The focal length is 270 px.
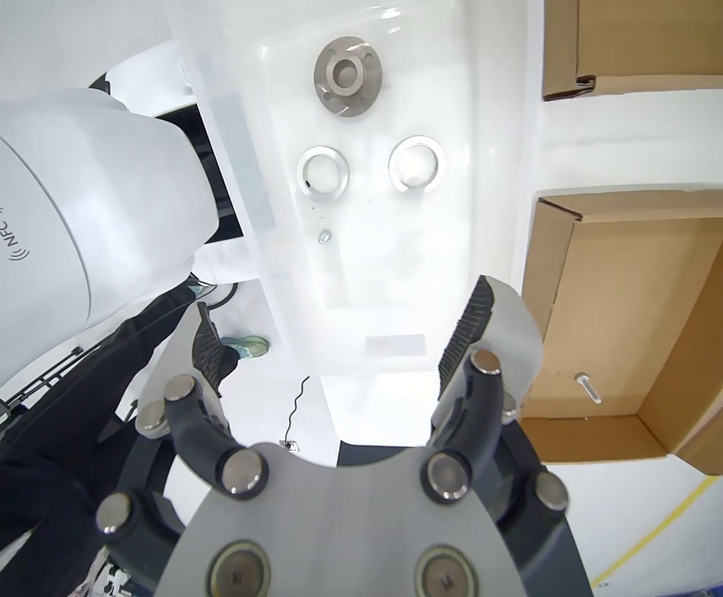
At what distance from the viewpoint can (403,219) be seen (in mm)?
273

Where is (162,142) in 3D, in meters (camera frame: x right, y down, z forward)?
(-0.210, -0.166, 0.296)

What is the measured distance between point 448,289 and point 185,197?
12.69 inches

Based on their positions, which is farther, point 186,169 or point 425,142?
point 186,169

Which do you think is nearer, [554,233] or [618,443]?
[554,233]

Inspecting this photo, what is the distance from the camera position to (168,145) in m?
0.30

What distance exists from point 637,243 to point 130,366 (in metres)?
1.21

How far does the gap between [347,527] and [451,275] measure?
277 mm

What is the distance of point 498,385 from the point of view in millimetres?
76

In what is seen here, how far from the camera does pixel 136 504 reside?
6.1 centimetres

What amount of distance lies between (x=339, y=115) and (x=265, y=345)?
1.20 meters

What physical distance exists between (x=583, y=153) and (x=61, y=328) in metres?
0.48

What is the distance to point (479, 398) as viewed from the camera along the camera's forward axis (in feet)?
0.24

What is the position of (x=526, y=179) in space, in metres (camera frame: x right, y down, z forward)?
(0.162, -0.101, 0.240)

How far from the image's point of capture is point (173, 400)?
0.246 feet

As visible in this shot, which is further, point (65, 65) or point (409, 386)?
point (65, 65)

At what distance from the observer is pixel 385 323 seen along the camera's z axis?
34.0 cm

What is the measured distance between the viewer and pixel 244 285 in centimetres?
118.1

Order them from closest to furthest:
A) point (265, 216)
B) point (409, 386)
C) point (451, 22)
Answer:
point (451, 22) → point (265, 216) → point (409, 386)

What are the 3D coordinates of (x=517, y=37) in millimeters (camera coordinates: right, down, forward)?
(130, -194, 191)

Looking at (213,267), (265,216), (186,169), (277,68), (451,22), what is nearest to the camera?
(451,22)

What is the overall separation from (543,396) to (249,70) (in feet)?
1.64

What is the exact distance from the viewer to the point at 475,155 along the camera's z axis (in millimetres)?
236
